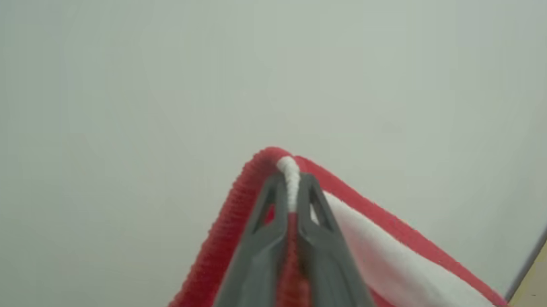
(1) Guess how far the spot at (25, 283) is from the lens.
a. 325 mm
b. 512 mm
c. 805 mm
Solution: a.
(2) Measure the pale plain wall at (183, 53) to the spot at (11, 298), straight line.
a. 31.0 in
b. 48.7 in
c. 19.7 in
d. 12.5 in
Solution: d.
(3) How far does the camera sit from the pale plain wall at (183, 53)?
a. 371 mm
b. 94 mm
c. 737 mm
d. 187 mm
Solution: a.
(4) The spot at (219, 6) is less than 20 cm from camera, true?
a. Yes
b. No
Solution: b.
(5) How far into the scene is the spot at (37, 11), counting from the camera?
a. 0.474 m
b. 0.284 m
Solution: b.
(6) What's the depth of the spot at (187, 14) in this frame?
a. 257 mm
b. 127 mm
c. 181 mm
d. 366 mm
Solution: d.
